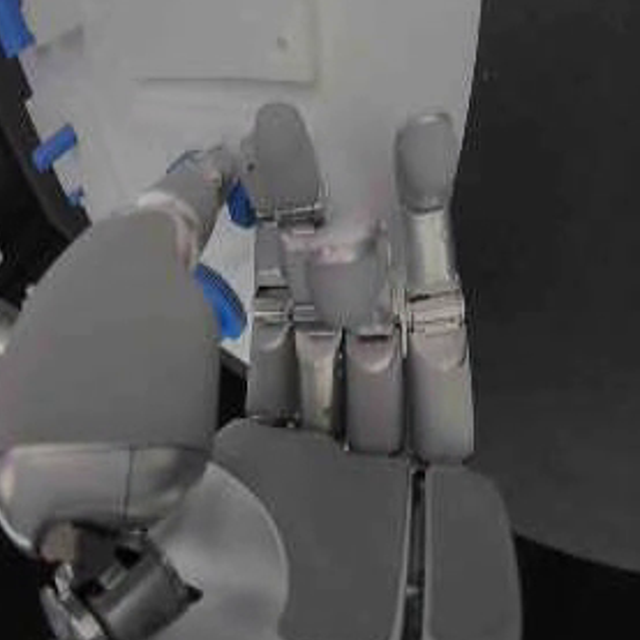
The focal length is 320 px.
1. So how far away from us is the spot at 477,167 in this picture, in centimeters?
9.9 centimetres
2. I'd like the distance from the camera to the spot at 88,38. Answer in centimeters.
11.8 centimetres
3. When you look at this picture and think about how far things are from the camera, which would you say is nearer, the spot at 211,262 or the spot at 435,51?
the spot at 435,51
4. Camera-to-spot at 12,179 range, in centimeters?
59.6 centimetres
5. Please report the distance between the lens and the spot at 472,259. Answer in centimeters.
12.4 centimetres
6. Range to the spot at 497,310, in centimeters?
13.3 centimetres
